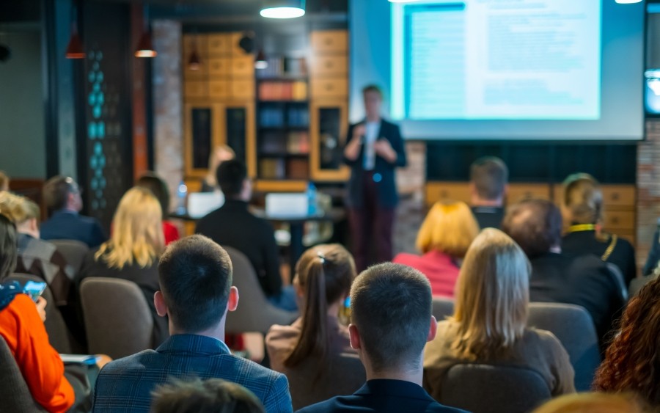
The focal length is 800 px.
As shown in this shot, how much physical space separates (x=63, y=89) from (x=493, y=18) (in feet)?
13.1

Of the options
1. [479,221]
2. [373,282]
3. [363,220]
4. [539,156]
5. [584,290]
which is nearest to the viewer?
[373,282]

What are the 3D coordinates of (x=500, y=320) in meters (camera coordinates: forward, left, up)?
(2.43, -0.52, -0.35)

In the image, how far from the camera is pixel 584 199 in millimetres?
4062

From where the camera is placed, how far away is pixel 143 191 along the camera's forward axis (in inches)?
152

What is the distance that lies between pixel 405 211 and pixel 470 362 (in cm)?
560

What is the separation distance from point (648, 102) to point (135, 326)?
5304 mm

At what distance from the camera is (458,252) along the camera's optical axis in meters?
3.58

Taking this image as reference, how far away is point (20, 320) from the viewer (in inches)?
96.6

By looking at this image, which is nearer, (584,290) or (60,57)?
(584,290)

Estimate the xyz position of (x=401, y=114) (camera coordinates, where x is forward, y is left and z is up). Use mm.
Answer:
(7277, -654, 845)

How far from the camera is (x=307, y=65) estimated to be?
8.88 m

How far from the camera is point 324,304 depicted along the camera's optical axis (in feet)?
8.75

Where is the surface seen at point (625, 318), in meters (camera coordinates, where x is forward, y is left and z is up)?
(1.62, -0.60, -0.23)

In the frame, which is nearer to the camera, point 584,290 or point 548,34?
point 584,290

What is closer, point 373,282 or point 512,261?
point 373,282

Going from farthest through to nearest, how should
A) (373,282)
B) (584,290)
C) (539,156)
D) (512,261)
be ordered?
(539,156), (584,290), (512,261), (373,282)

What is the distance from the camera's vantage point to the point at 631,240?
732cm

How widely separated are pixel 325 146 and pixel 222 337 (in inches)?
277

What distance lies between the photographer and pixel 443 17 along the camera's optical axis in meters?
6.99

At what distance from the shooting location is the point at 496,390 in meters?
2.37

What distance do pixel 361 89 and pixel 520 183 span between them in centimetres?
176

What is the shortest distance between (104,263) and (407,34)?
14.0 ft
